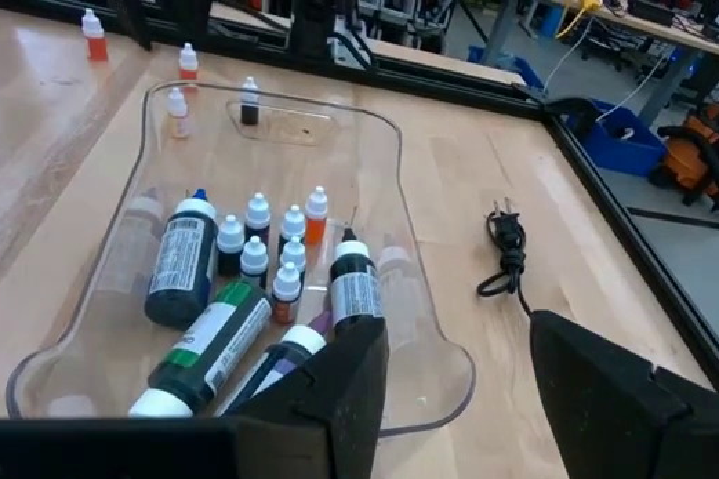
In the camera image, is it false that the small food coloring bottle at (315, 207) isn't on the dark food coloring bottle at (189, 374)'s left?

No

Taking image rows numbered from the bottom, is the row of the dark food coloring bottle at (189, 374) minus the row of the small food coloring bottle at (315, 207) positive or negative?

Negative

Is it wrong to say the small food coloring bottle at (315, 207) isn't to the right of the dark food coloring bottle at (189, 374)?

Yes

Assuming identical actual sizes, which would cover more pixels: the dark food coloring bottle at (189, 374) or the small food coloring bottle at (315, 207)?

The dark food coloring bottle

